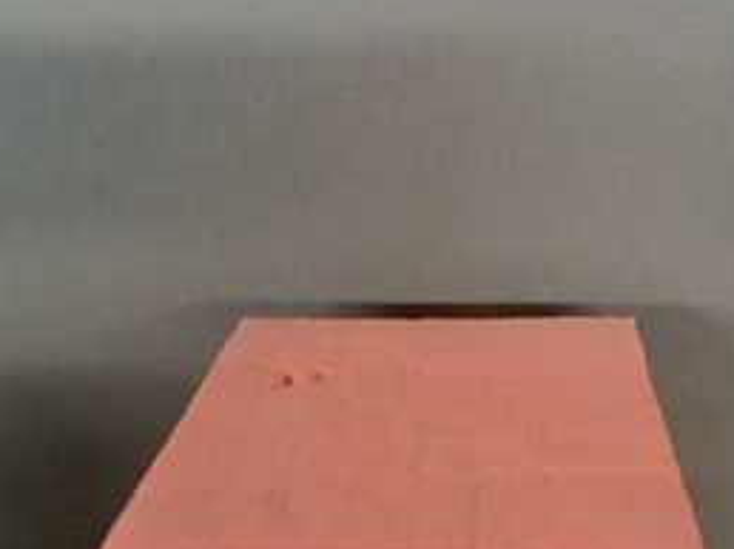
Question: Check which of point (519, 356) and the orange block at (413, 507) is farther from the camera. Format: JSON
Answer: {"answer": "point (519, 356)"}

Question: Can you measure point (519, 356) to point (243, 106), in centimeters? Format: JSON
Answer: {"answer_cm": 6.2}

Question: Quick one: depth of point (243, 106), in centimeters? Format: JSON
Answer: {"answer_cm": 17.9}

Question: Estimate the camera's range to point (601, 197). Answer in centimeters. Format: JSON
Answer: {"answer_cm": 17.2}

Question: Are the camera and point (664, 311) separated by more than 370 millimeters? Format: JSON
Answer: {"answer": false}

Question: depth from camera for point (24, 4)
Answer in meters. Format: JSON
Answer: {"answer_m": 0.181}

